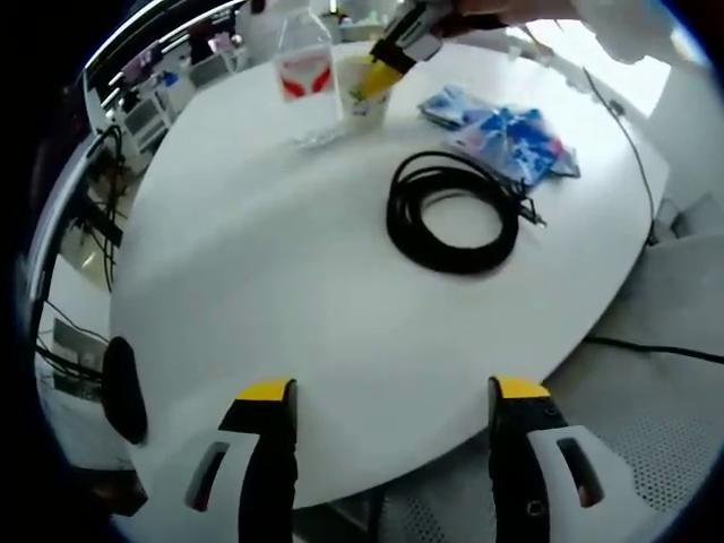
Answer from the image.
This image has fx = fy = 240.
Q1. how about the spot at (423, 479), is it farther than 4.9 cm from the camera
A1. Yes.

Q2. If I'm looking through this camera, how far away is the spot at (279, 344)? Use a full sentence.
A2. The spot at (279, 344) has a depth from the camera of 13.7 cm.

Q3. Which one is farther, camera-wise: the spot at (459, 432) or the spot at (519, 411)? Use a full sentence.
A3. From the camera's viewpoint, the farther of the spot at (459, 432) and the spot at (519, 411) is the spot at (459, 432).

